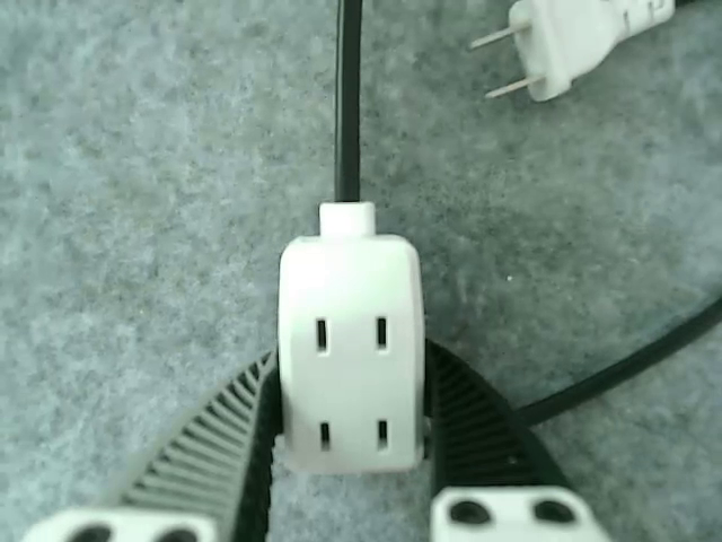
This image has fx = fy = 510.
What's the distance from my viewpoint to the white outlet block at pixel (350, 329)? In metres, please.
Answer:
0.093 m
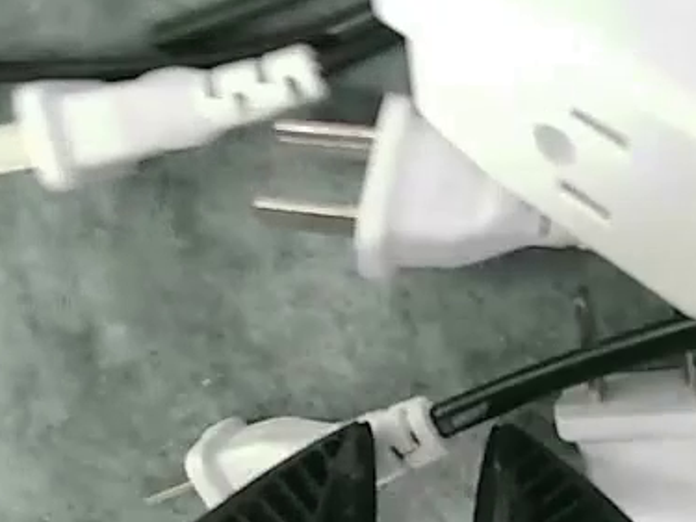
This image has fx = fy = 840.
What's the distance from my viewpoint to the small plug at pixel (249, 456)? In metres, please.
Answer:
0.149 m
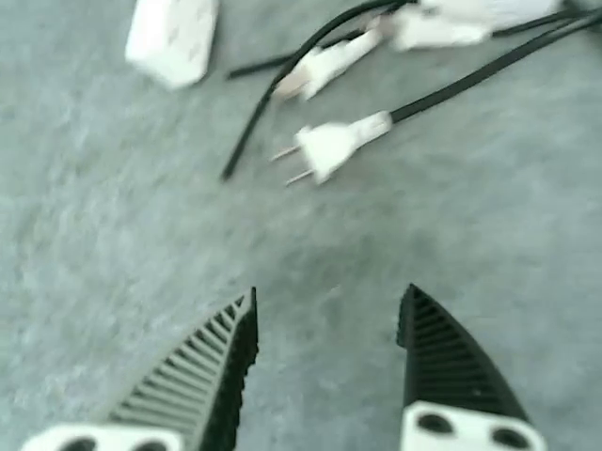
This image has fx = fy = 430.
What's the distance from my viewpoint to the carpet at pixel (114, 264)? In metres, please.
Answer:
0.166 m
